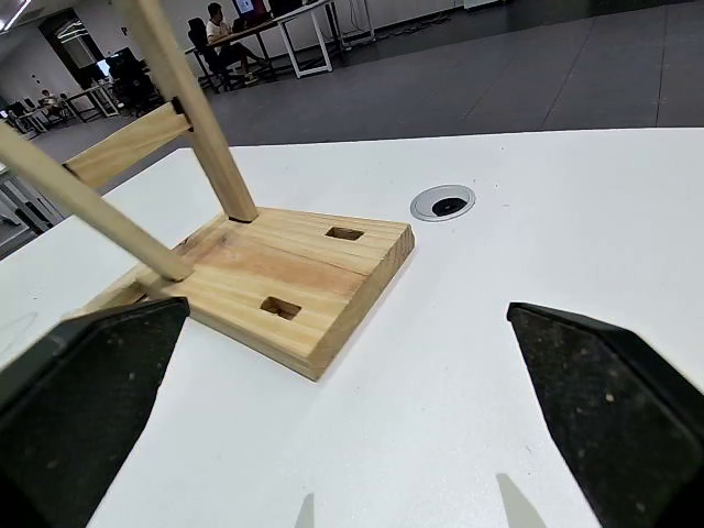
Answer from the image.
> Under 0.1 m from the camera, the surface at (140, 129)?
No.
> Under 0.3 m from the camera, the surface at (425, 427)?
Yes.
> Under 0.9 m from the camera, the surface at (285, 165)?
Yes.
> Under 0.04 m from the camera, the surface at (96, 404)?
No.
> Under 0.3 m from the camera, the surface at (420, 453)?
Yes.
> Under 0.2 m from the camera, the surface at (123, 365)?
Yes.
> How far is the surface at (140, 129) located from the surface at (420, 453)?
Roughly 0.306 m.
